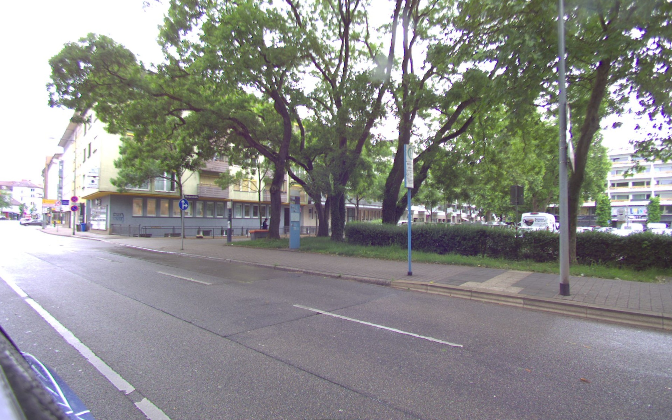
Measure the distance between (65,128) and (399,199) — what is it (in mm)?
58166

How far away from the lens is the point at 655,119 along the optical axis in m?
11.6

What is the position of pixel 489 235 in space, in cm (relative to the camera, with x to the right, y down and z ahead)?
(618, 101, 1363)

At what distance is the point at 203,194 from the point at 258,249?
22.6 meters

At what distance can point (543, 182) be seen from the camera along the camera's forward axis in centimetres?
5007

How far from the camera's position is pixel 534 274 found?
29.6 feet

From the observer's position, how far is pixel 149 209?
3483 cm

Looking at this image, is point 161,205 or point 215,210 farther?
point 215,210

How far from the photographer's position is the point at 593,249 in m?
11.2

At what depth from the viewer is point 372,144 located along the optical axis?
78.3 ft

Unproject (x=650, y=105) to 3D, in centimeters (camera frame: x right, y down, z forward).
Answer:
(1067, -336, 1167)

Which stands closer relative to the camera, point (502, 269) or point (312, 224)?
point (502, 269)

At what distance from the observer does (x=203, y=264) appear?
1263 cm

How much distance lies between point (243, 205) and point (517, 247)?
116 feet

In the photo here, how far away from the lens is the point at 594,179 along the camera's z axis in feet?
161

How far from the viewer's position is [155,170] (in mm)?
25174

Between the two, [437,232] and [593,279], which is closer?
[593,279]

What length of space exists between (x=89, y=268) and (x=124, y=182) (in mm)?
19050

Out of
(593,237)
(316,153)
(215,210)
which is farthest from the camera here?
(215,210)

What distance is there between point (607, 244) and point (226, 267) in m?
12.2

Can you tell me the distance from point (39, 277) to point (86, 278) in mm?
1178

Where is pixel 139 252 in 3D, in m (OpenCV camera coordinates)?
(-9.53, 2.14, 17.41)

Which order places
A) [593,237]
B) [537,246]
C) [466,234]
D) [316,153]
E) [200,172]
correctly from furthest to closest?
[200,172] → [316,153] → [466,234] → [537,246] → [593,237]
